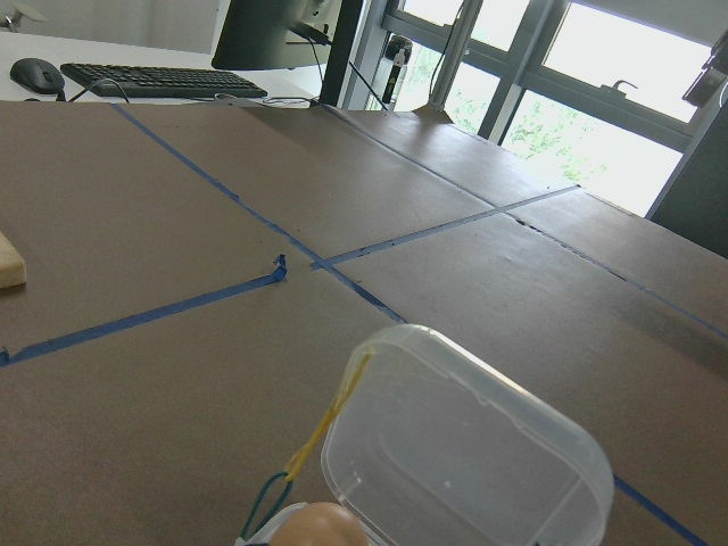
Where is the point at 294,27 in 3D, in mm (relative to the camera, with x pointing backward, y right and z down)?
(-987, -131, -463)

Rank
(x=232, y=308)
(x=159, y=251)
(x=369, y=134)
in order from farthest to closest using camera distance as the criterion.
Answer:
(x=369, y=134) → (x=159, y=251) → (x=232, y=308)

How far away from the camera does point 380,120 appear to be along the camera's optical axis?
108.2cm

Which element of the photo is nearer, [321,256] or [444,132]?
[321,256]

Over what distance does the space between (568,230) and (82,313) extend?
71.7cm

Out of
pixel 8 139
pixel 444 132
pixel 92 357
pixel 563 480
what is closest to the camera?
pixel 563 480

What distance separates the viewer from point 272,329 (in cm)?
39.9

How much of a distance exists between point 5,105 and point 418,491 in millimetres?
623

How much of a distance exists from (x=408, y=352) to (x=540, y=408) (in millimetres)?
50

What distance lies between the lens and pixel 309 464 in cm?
30.4

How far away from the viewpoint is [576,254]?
29.81 inches

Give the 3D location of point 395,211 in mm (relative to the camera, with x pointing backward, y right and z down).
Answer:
(-679, 39, -84)

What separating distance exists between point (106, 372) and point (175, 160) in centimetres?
35.1

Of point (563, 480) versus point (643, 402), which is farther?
point (643, 402)

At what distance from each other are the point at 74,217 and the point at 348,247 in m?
0.253

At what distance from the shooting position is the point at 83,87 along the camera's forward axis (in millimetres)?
972

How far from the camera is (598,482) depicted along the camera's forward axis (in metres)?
0.168

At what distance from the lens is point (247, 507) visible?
0.886ft

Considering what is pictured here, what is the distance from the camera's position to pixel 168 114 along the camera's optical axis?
0.730 metres

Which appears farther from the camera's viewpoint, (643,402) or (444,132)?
(444,132)

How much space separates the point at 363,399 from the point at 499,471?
2.36 inches

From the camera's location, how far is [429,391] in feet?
0.670

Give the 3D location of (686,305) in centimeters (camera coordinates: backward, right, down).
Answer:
(-71.9, 43.8, 4.0)
